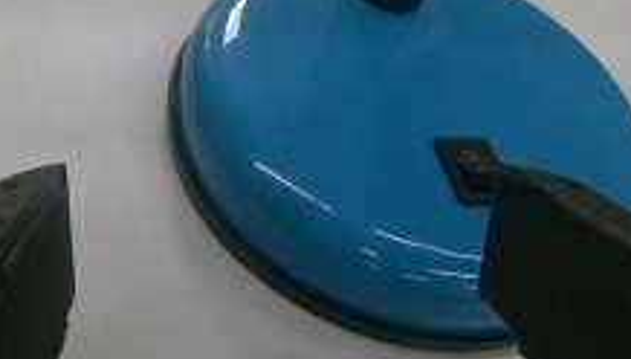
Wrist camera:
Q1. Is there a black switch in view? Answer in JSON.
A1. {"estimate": true}

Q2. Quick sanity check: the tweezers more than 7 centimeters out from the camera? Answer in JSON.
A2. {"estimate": null}

